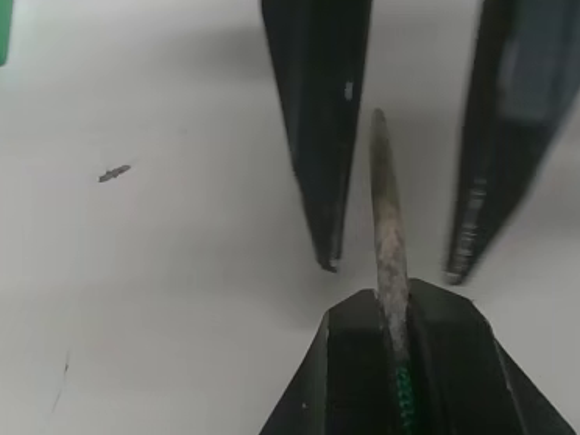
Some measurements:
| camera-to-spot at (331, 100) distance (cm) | 9.5 |
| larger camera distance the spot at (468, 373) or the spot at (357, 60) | spot at (357, 60) |
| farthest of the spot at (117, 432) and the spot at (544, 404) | spot at (117, 432) |
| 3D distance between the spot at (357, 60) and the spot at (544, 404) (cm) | 5.6 |
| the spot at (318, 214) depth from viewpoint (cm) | 10.0 |
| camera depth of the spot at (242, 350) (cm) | 11.7 |
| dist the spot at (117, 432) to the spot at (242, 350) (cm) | 2.7 |
